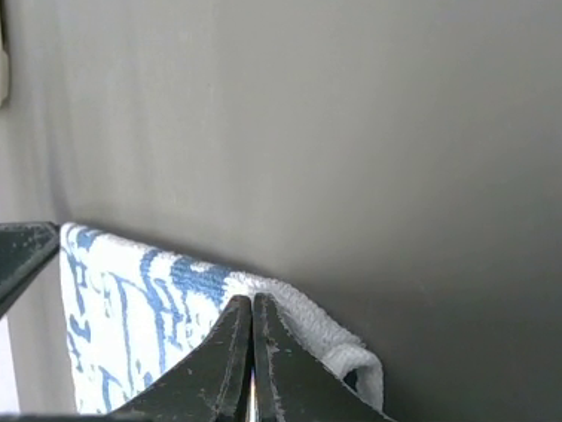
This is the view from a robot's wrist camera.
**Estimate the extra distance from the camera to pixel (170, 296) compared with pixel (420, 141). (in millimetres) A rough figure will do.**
87 mm.

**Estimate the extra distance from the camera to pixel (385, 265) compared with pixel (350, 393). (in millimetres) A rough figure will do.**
28 mm.

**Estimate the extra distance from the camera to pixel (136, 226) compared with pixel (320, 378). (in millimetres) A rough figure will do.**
145 mm.

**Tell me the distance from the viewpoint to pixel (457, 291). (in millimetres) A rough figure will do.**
99 mm.

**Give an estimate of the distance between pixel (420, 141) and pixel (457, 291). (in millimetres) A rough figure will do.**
27 mm.

